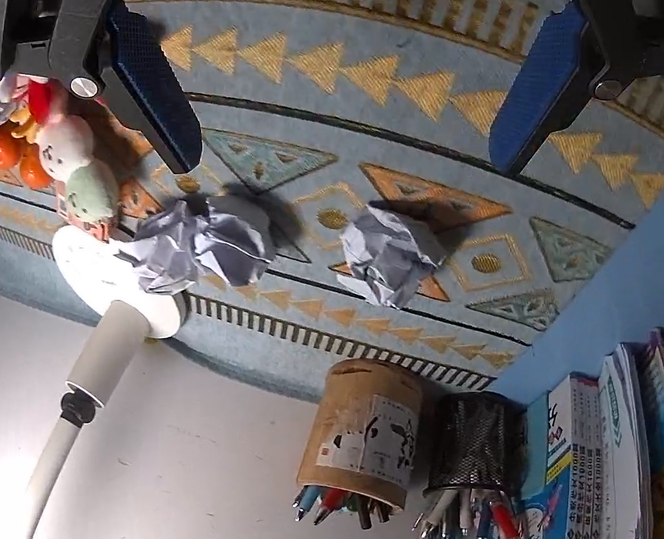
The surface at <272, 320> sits 34cm from the camera.
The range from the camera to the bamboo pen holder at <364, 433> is 30cm.
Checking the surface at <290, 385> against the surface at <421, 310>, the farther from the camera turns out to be the surface at <290, 385>.
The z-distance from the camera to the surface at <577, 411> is 27cm.
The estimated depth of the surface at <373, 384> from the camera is 33cm.
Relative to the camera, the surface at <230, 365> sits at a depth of 41cm.
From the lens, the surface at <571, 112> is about 7cm away.
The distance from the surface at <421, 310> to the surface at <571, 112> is 22cm.
